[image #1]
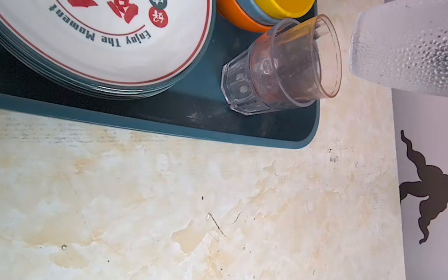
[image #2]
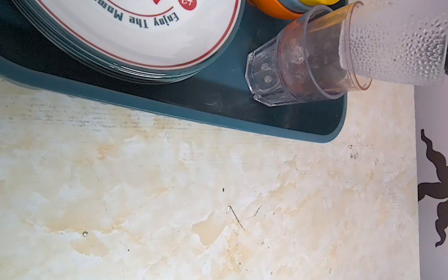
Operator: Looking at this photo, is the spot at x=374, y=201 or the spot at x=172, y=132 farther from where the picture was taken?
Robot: the spot at x=374, y=201
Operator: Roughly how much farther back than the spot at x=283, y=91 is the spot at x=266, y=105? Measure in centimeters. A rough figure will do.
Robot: about 5 centimetres
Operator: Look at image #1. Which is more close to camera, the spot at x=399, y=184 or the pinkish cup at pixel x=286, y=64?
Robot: the pinkish cup at pixel x=286, y=64
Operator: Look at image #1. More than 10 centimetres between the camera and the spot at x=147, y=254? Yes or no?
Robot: yes
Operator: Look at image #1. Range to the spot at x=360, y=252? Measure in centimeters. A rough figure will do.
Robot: about 52 centimetres
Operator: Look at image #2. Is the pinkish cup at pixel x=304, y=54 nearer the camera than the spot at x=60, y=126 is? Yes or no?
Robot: no
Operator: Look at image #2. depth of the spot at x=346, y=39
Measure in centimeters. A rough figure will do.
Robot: about 26 centimetres
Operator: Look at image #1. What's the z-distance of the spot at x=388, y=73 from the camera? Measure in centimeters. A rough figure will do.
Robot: about 25 centimetres
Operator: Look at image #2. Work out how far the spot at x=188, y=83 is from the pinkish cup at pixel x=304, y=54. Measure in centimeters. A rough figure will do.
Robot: about 11 centimetres
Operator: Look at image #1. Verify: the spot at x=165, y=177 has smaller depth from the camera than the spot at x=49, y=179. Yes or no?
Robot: no
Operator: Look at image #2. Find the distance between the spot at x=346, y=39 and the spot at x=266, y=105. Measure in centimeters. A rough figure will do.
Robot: about 13 centimetres
